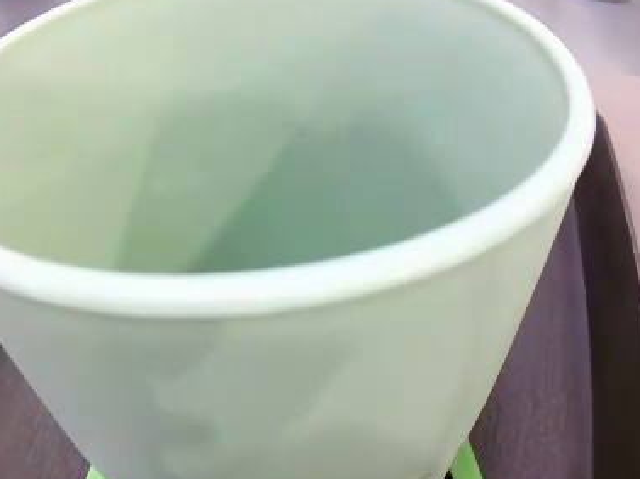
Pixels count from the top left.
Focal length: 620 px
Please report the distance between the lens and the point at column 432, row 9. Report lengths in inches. around 3.7 in
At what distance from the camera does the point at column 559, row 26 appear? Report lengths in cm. around 270.7 cm
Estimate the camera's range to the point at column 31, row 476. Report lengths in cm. around 20.2 cm
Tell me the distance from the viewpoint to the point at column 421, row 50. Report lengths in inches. around 3.9 in
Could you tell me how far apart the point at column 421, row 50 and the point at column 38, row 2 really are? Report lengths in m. around 4.265 m
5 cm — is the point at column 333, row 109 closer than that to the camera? no
